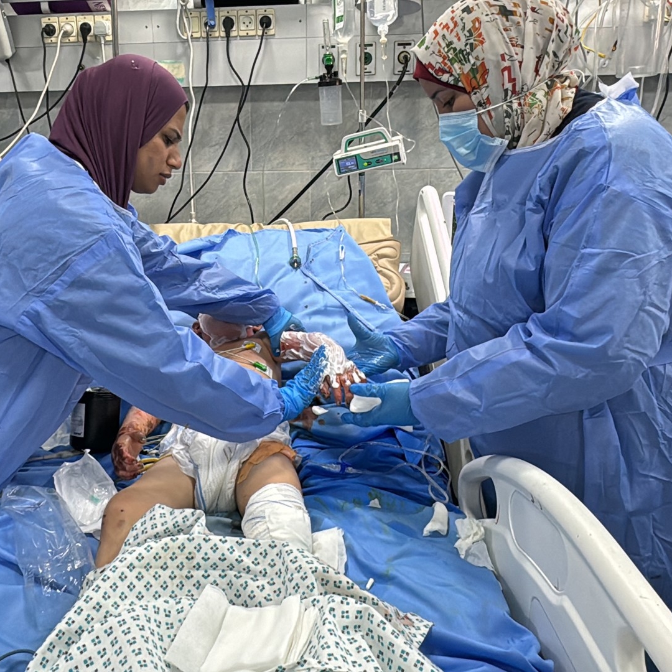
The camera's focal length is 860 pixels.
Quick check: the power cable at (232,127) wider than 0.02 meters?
no
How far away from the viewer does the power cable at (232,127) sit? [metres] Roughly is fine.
about 2.3 meters
